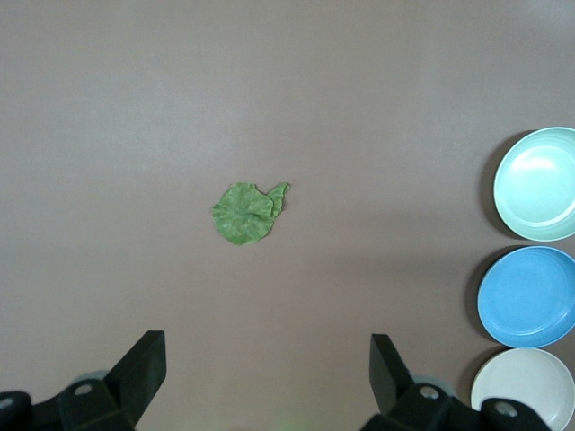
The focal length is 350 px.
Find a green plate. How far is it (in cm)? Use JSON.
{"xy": [534, 188], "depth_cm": 61.6}
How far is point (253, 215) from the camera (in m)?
0.627
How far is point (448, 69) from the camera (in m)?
0.594
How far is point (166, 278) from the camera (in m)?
0.650
